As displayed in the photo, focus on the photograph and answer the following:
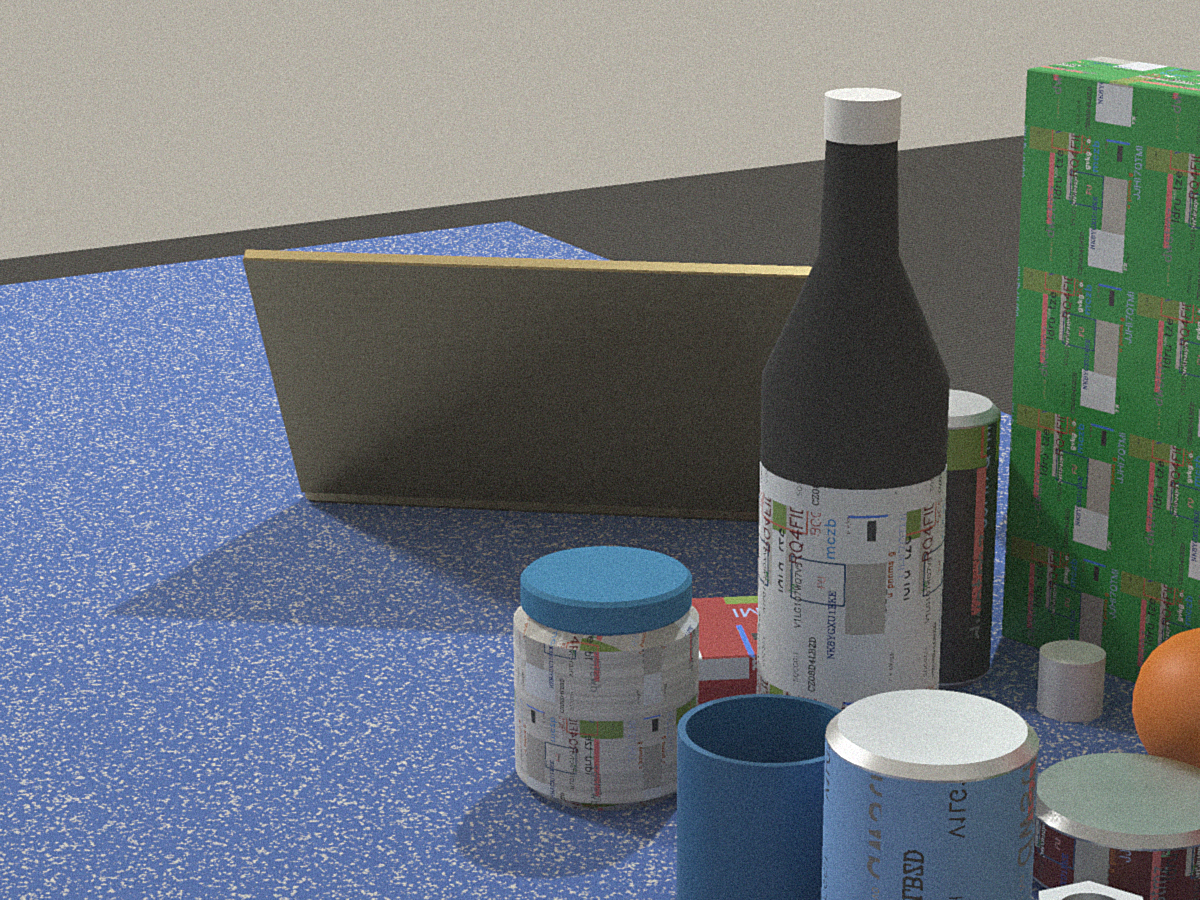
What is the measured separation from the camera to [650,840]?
108.4 cm

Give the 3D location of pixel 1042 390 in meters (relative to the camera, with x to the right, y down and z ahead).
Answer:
(0.210, -0.028, 1.250)

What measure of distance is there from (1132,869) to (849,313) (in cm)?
24.1

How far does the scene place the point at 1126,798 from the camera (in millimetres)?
1039

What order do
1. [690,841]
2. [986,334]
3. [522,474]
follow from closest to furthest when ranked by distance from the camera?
[690,841] < [522,474] < [986,334]

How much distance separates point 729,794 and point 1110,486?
34.2cm

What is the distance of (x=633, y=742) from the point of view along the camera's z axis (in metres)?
1.098

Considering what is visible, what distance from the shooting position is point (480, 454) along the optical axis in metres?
1.456

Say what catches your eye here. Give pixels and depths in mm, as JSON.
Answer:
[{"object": "mug", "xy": [751, 804], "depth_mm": 965}, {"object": "cylinder", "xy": [1071, 681], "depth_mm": 1194}]

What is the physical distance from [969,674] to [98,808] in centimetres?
40.6

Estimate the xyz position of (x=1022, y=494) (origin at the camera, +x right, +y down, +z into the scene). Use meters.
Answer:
(0.204, 0.021, 1.273)

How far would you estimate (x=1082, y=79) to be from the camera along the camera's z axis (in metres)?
1.195

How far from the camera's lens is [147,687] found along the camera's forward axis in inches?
48.93

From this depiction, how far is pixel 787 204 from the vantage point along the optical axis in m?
5.888

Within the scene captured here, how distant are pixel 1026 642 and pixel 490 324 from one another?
0.322m

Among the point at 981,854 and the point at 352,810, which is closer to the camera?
the point at 981,854

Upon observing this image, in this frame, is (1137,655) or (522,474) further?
(522,474)

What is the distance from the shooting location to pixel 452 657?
127.8cm
